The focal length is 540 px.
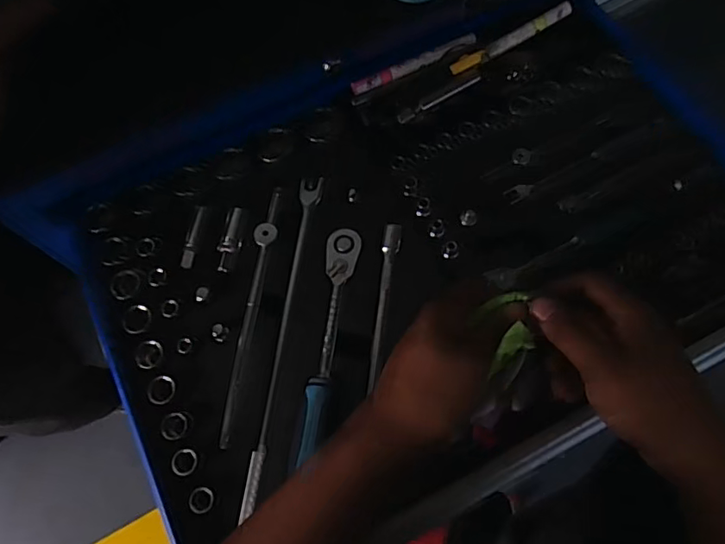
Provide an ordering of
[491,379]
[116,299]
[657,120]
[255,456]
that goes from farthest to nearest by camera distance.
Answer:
[657,120]
[116,299]
[255,456]
[491,379]

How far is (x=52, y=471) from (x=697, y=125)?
4.877 ft

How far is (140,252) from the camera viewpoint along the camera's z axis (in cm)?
50.2

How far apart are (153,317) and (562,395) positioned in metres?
0.341

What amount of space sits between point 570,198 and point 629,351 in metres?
0.222

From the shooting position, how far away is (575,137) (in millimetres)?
536

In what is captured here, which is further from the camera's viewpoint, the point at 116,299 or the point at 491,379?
the point at 116,299

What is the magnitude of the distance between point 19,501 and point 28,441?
0.462 feet

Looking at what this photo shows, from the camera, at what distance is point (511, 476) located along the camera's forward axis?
16.08 inches

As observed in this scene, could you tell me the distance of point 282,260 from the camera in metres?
0.506

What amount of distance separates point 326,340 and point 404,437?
0.151 m

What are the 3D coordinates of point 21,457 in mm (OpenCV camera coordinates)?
(-825, 448, 1309)

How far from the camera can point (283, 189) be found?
53.1 cm

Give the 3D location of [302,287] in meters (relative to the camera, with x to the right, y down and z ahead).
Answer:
(-0.055, 0.014, 0.497)

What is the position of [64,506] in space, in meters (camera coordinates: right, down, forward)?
(-0.734, 0.577, 1.333)

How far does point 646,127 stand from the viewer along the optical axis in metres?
0.539

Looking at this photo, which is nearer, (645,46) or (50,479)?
(645,46)

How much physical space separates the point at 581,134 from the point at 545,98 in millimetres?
51

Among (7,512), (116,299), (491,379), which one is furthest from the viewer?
(7,512)

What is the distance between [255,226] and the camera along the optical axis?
20.07 inches

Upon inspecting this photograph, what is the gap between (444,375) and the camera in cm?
34.6

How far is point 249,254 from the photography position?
0.507 m

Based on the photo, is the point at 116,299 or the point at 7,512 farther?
the point at 7,512
